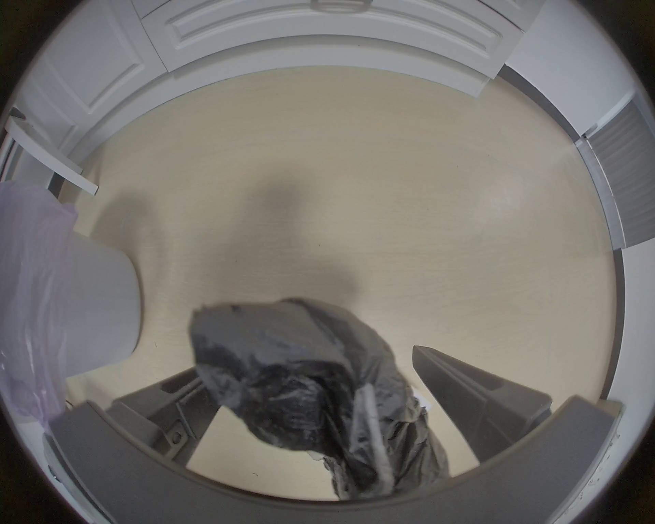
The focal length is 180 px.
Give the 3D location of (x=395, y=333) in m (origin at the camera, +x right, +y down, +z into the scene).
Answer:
(0.074, 0.077, 0.179)

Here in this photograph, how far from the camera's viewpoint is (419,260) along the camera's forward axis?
19.4 centimetres

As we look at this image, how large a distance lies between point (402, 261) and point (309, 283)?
10.7 cm

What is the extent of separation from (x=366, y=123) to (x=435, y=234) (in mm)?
202

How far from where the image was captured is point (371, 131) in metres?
0.229

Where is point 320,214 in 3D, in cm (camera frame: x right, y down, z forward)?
(-0.8, -5.6, 20.1)

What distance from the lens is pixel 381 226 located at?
200 millimetres

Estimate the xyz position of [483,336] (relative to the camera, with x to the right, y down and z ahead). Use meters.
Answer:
(0.208, 0.099, 0.178)

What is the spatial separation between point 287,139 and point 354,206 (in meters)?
0.145

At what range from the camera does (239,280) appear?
0.605 ft

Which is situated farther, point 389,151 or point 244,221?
point 389,151

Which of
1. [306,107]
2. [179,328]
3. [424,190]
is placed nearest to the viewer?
[179,328]

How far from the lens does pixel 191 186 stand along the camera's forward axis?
0.679 ft

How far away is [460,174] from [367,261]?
0.717 ft

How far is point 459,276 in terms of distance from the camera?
192 mm

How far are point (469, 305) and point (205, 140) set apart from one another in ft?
1.530

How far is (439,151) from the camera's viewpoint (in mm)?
228

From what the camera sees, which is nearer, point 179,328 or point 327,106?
point 179,328

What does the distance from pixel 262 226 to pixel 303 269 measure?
7.0 cm

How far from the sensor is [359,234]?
0.197 metres

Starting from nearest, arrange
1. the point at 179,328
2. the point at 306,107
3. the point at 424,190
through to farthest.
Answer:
1. the point at 179,328
2. the point at 424,190
3. the point at 306,107

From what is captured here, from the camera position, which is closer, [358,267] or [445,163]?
[358,267]

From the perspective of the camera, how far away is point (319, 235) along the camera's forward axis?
196 mm
